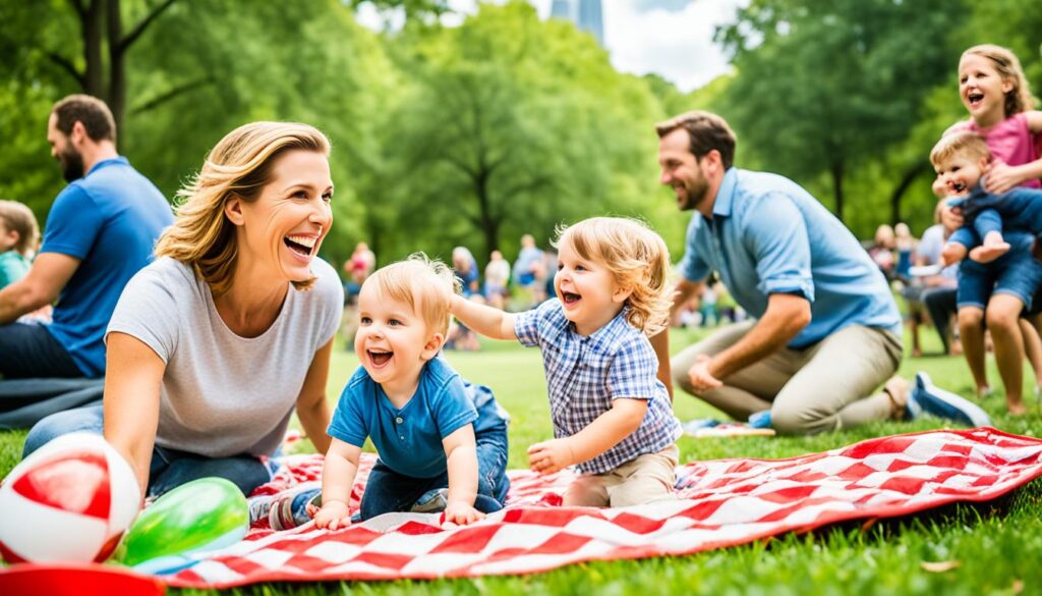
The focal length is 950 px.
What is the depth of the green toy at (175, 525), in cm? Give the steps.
Endpoints: (116, 558), (246, 498)
True span ≈ 42.0 cm
Span in pixels = √((246 − 116)² + (558 − 498)²) = 143 px
Distance = focal length × true span / span in pixels = 950 × 42.0 / 143 = 279.0 cm
